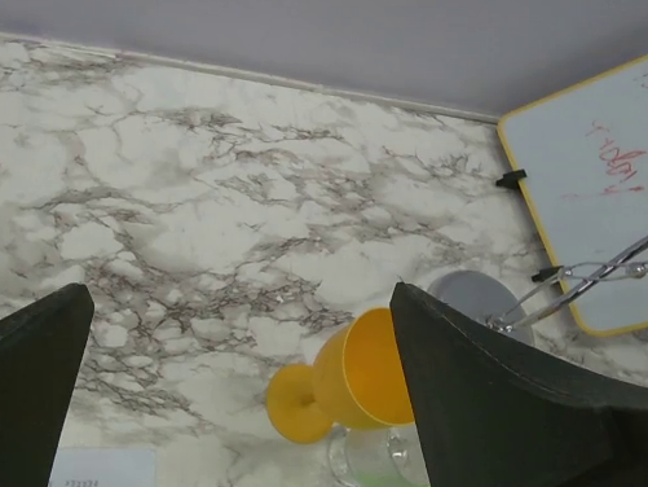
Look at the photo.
[request] What's the left-right separation from the fingertips to the yellow-orange goblet at <365, 367>? No need to be exact.
[reply] Something like 9 centimetres right.
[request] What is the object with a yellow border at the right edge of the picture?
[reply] A whiteboard.
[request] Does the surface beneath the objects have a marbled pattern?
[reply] Yes, the surface has a white and grey-brown marbled pattern.
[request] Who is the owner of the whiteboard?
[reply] The photo cannot show that.
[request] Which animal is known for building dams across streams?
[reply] The beaver.
[request] how far in front of the tool tip is the yellow-orange goblet at <365, 367>, along the approach
No need to be exact.
[reply] Roughly 10 centimetres.
